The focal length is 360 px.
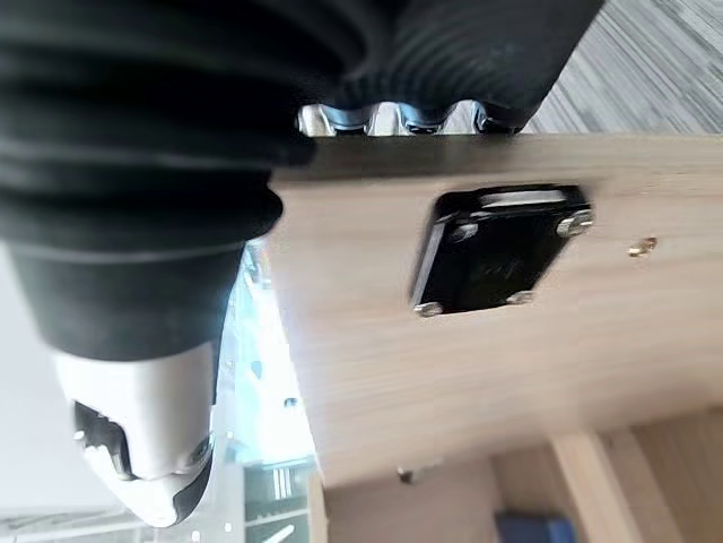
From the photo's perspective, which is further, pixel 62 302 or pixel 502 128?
pixel 502 128

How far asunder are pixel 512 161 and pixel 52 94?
9.7 centimetres

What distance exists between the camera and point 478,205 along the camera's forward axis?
8.7 cm

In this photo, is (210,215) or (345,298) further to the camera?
(345,298)

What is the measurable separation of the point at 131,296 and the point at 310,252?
4.2cm

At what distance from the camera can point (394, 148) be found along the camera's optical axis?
0.088 meters

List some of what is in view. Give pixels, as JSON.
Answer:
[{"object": "black latch plate", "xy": [497, 248]}]

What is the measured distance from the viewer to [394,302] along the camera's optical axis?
0.120 metres

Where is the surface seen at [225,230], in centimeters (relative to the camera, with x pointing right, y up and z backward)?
(-2.2, 1.1, -6.7)

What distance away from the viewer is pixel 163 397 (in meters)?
0.091

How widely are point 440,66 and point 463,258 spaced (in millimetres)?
50

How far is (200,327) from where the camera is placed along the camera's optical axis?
3.22 inches

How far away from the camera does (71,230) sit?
0.187 feet

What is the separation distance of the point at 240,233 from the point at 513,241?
2.82 inches

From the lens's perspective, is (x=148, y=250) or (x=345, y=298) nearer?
(x=148, y=250)

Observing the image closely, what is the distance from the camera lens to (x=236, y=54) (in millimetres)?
49

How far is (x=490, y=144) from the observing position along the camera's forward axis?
0.096m

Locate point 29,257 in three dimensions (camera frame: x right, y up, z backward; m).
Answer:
(-0.057, 0.006, -0.065)
